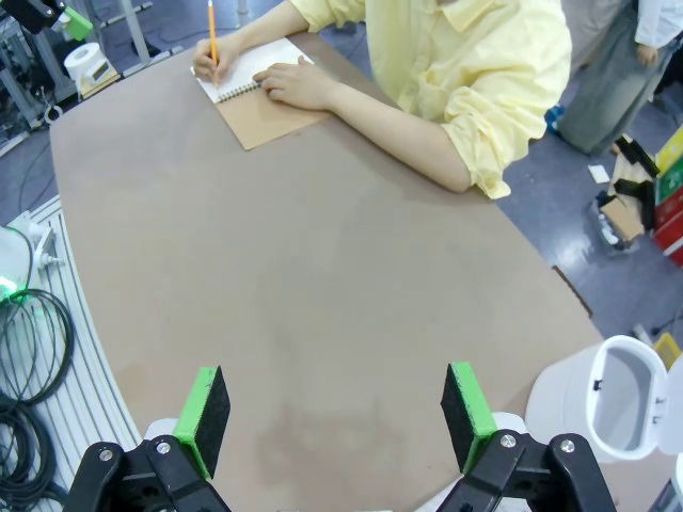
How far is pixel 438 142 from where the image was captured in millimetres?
533

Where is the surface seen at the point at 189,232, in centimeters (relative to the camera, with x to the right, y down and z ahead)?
(-21.4, -4.6, 51.7)

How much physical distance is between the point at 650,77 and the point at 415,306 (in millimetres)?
1728

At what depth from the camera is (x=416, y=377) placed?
1.482ft

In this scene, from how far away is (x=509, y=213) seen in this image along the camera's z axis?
1.692m

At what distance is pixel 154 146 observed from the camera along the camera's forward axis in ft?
1.914

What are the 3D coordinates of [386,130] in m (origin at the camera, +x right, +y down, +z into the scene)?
(0.069, -0.203, 0.563)

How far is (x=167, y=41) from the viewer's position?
217.6 centimetres

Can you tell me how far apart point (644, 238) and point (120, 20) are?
13.266ft

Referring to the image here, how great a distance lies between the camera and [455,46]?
0.568 meters

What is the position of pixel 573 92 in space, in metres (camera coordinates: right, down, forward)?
(1.534, -1.139, 2.065)

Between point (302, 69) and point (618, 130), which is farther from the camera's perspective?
point (618, 130)

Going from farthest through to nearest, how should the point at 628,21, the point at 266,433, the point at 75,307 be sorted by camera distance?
the point at 628,21 → the point at 75,307 → the point at 266,433

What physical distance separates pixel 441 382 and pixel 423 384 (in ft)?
0.077

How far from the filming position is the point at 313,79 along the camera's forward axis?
0.601 metres

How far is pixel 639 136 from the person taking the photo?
2120 millimetres

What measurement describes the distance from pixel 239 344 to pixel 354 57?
207.8 centimetres

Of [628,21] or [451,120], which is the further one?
[628,21]

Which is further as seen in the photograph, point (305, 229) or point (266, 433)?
point (305, 229)

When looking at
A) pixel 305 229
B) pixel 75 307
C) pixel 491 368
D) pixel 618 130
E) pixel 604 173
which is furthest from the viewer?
pixel 604 173

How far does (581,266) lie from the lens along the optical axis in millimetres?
1597

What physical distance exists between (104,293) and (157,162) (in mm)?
231

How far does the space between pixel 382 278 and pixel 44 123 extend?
2.335 metres
